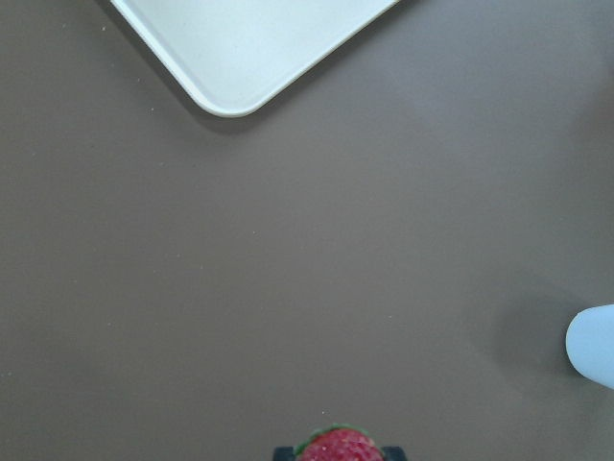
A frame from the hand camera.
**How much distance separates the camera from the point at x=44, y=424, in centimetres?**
Its depth is about 29.1cm.

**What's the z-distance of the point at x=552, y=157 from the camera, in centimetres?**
Somewhere near 39.7cm.

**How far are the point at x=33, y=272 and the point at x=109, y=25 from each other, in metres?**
approx 0.195m

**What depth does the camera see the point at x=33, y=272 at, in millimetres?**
306mm from the camera.

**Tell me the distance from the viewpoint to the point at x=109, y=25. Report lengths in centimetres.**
The camera is 34.6cm from the point at x=109, y=25.

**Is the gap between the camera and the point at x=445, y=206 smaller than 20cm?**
no

